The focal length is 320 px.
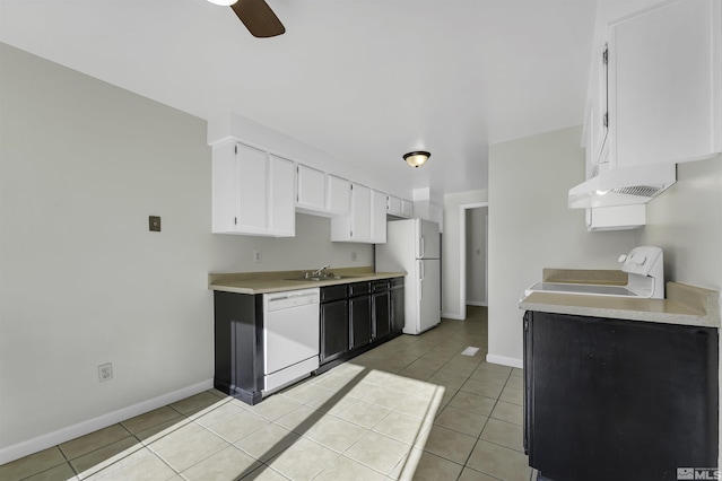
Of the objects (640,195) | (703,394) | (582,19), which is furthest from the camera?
(640,195)

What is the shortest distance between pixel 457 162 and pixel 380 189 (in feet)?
3.83

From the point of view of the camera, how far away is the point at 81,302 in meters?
2.09

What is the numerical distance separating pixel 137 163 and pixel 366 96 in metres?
1.80

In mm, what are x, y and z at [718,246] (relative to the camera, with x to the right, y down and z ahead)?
(1251, 22, 1102)

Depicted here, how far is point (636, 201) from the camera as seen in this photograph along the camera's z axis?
6.65ft

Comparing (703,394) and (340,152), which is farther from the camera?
(340,152)

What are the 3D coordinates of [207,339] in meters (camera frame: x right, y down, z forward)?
(-1.36, 0.87, 2.79)

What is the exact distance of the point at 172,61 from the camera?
197 cm

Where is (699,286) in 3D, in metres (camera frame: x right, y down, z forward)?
(1.36, 0.18, 1.26)

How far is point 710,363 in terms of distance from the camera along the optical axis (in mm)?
1155

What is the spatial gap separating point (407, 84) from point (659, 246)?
1.87 m

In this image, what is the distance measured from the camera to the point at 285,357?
2714 millimetres

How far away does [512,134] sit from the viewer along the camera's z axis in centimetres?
312

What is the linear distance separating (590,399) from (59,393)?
9.69 ft

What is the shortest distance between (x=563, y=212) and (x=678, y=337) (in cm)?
199

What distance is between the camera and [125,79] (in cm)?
218

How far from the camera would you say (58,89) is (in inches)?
79.4

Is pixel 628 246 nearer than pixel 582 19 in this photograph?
No

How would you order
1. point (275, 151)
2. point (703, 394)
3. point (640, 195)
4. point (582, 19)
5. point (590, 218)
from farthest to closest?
point (275, 151) > point (590, 218) > point (640, 195) > point (582, 19) > point (703, 394)

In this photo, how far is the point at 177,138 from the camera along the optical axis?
2628 millimetres

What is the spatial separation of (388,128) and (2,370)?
3140 millimetres
